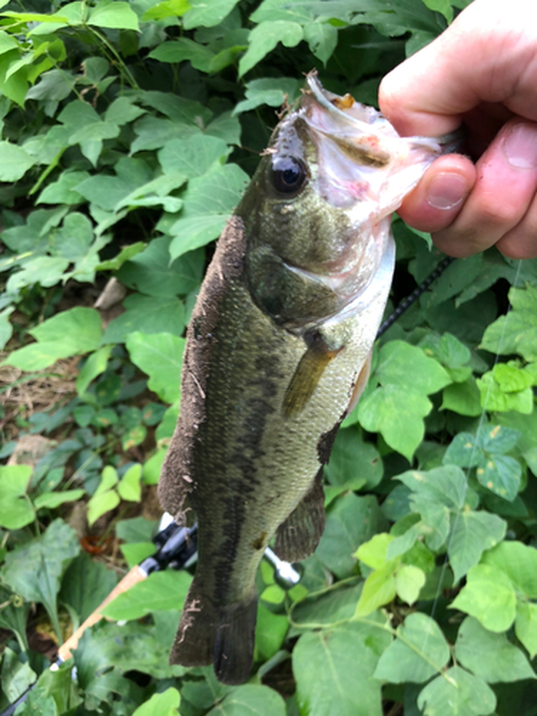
Could you estimate how far the green leaf @ [401, 395] is from the camera? -> 0.345 m
